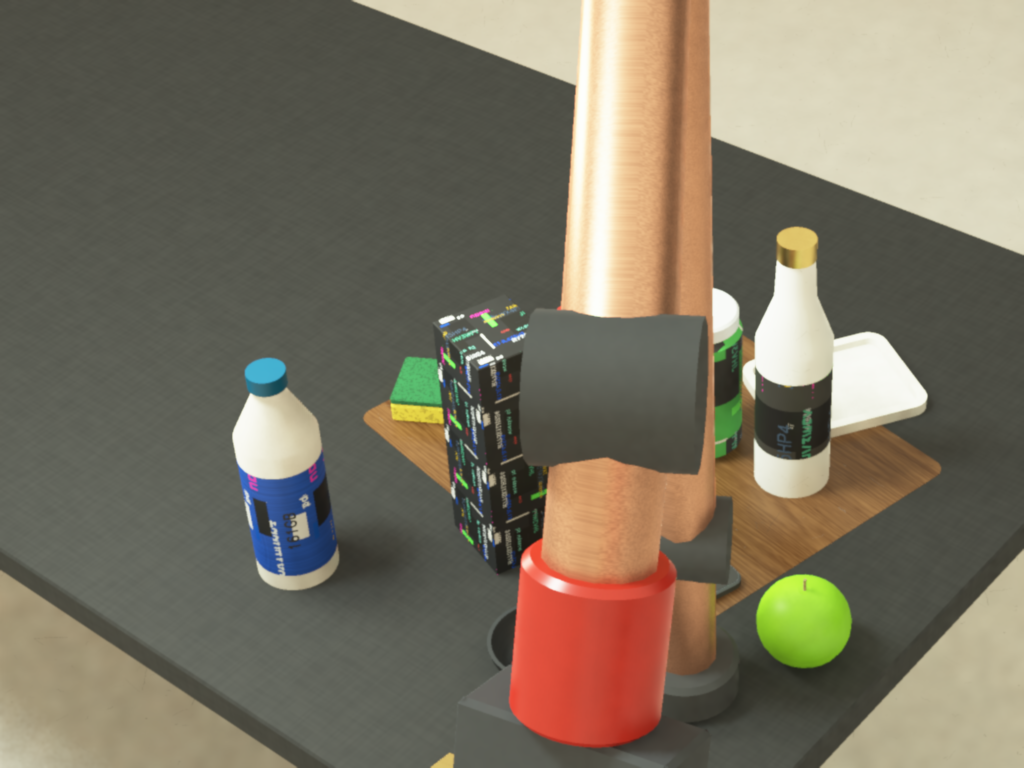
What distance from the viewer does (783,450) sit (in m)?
1.661

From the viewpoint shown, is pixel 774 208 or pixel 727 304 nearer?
pixel 727 304

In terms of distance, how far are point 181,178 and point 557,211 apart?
387mm

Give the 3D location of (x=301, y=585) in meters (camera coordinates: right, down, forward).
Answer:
(-0.163, 0.156, 1.642)

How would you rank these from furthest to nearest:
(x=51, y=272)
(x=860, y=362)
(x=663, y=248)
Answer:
(x=51, y=272) > (x=860, y=362) > (x=663, y=248)

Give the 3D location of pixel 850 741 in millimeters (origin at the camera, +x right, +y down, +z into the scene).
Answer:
(390, 412, 2438)

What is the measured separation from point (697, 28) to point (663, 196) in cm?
35.5

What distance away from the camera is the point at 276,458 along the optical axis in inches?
61.47

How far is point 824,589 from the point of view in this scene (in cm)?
152.2

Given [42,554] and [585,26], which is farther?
[42,554]

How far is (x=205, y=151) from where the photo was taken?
7.075 ft

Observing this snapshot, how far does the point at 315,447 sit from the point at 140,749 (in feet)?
3.401

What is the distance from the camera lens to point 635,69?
853mm

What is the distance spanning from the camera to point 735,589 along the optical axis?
161.1cm

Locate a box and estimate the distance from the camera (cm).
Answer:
(489, 431), 155.4 cm

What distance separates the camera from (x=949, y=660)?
99.46 inches

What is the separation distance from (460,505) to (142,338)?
0.411 metres

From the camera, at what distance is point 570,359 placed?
0.780 m
